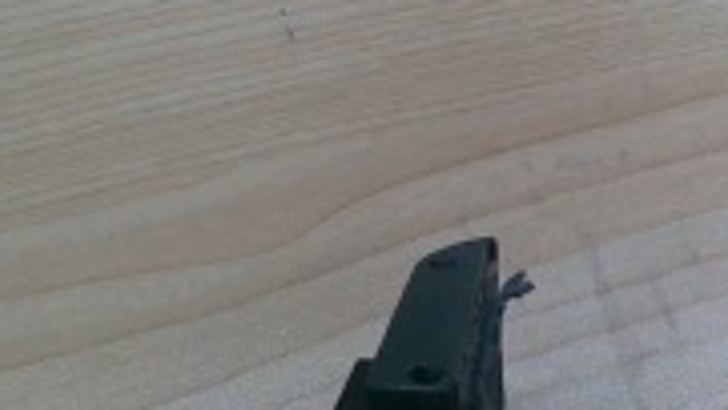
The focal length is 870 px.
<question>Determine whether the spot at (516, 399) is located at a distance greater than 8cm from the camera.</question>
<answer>Yes.</answer>
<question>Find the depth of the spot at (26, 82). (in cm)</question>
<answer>18.0cm.</answer>
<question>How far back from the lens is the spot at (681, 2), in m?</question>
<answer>0.162m.</answer>
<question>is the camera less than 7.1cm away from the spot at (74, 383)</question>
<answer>No.</answer>
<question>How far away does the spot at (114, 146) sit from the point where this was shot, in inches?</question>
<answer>6.6in.</answer>
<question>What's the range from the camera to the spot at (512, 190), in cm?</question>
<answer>14.9cm.</answer>
